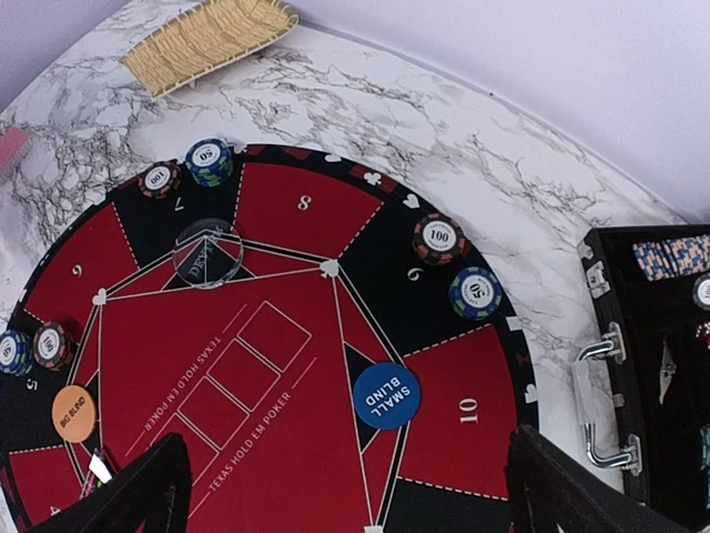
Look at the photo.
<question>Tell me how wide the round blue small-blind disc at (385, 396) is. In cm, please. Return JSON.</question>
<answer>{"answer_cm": 4.8}</answer>
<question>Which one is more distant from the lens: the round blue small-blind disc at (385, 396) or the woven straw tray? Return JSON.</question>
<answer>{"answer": "woven straw tray"}</answer>
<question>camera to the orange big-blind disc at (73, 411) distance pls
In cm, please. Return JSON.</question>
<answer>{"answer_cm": 24.4}</answer>
